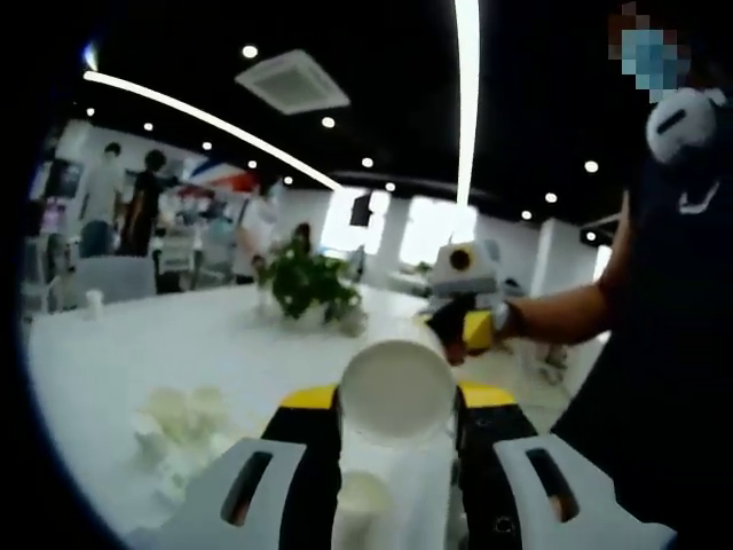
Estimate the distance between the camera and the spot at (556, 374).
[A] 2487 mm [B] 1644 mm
[A]
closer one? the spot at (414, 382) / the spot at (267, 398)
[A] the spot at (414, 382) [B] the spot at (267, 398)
[A]
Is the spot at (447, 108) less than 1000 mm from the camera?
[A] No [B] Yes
[A]
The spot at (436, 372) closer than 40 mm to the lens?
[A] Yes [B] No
[B]
